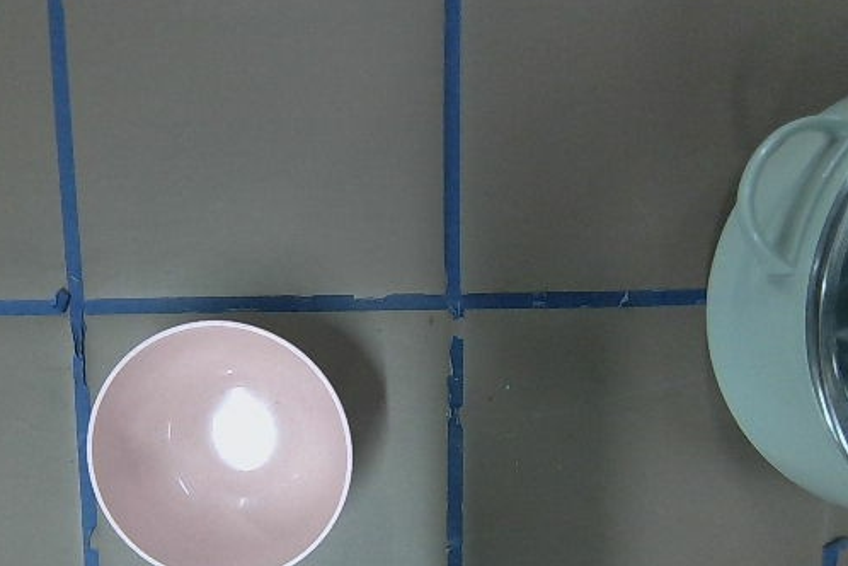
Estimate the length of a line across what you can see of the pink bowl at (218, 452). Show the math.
Physical size: about 14.9 cm
Edge pixels: (87, 452), (351, 452)
Size in the image = 351 - 87 = 264 px
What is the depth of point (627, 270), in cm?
48.2
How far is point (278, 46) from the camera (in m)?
0.471
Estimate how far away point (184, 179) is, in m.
0.484
